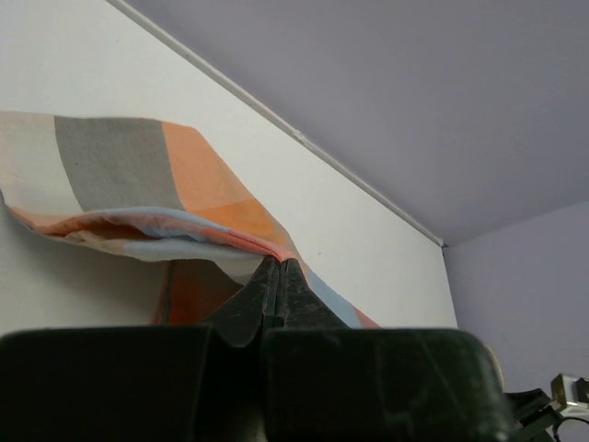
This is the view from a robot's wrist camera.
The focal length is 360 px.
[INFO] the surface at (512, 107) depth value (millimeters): 583
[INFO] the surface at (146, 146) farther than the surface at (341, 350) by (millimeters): 344
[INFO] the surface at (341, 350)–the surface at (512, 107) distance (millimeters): 683
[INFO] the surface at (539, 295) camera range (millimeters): 763
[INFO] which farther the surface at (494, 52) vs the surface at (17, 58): surface at (494, 52)
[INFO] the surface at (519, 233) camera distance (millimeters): 841
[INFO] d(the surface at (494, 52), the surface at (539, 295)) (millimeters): 527
